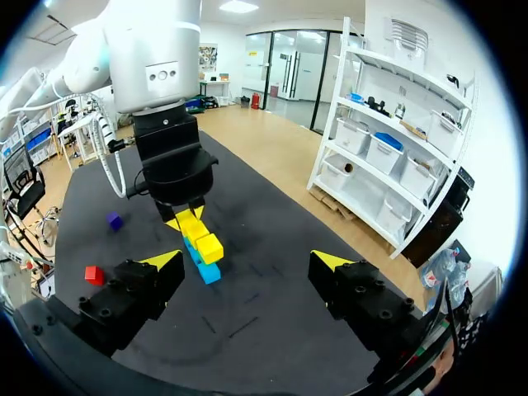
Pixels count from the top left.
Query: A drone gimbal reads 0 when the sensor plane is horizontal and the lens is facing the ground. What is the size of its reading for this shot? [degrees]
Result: 49
